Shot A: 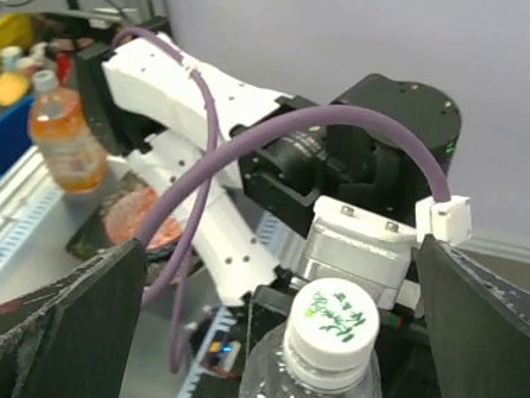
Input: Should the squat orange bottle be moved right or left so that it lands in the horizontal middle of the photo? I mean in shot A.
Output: right
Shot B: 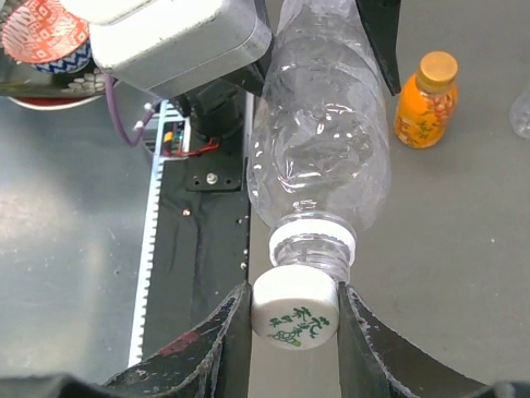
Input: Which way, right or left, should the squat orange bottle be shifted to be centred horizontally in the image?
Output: left
